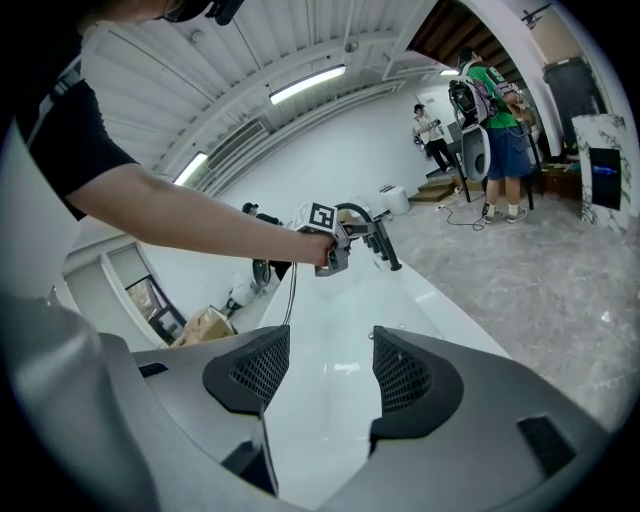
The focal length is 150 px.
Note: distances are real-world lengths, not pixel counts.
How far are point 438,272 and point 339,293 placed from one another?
0.874 meters

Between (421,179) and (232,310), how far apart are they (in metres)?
5.519

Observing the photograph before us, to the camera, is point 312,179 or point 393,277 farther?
point 312,179

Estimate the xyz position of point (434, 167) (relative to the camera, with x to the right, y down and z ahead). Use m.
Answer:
(2.530, -2.129, 2.896)

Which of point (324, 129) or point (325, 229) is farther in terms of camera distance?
point (324, 129)

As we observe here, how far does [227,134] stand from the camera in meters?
1.763

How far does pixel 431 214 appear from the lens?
6.506ft

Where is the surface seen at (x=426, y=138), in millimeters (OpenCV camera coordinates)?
(2165, -2619, 2511)

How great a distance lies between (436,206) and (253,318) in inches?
146.96

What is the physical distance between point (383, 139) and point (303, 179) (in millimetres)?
1962

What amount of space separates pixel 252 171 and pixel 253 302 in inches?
113.10

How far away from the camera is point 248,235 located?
235mm

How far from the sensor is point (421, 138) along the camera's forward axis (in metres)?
2.608

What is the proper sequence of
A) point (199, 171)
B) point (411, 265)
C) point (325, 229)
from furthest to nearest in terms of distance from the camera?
point (199, 171) → point (411, 265) → point (325, 229)

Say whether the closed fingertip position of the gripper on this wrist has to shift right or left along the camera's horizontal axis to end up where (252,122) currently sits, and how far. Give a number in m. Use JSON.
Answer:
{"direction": "left", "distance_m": 1.241}

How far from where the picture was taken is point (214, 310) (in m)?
1.714

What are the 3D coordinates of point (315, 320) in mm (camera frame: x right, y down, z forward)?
(-103, 490, 1092)

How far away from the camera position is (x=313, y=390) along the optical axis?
1.990 ft

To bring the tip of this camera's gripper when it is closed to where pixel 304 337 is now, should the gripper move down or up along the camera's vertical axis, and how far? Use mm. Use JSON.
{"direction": "down", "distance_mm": 471}

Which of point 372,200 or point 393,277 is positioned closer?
point 393,277

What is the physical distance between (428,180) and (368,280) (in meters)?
3.268

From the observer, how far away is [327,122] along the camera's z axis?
254.6 centimetres

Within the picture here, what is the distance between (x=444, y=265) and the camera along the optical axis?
1091 millimetres

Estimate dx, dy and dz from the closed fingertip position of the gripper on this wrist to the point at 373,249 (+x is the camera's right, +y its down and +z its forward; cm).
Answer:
(22.0, -8.4, 60.4)

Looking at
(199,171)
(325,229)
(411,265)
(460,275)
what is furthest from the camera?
(199,171)

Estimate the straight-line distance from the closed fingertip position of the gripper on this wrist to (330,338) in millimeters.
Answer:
998

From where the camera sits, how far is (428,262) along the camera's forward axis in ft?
4.090
